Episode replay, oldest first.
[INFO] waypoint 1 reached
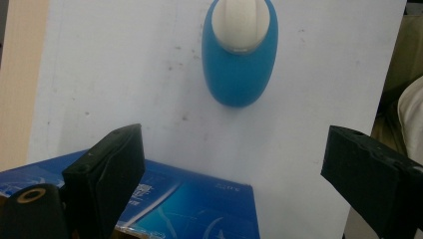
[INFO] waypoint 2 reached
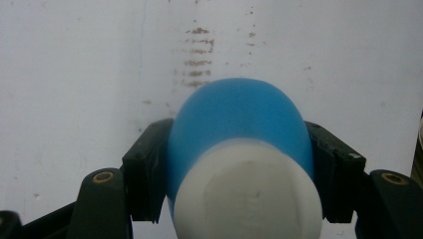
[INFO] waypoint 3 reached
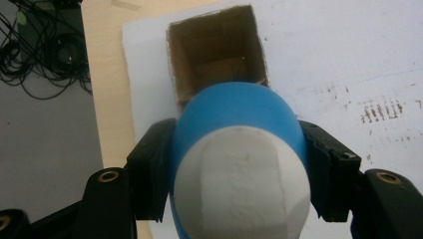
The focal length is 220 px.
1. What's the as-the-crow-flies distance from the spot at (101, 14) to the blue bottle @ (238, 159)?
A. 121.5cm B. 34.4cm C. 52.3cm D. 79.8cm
C
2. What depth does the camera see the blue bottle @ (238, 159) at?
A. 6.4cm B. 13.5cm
A
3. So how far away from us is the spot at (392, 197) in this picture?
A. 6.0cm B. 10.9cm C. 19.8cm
A
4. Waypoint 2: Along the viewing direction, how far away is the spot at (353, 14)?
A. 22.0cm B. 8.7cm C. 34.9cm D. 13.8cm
A
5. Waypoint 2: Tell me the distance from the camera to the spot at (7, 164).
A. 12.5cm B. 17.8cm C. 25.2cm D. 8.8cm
C
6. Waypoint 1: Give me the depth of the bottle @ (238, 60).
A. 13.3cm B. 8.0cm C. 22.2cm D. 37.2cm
A
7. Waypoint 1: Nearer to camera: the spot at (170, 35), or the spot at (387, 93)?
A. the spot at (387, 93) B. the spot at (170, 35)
B
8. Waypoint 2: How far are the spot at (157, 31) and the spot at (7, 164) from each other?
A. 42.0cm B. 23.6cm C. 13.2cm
B
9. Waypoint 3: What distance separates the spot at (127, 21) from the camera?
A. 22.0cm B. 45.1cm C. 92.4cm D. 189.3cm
B
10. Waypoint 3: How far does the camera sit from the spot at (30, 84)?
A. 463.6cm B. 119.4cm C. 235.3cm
B
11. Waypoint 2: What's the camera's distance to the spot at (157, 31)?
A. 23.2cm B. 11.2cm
A
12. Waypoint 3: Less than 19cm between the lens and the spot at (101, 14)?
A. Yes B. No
B
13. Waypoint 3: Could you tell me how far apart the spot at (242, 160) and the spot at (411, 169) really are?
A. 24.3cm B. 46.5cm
B
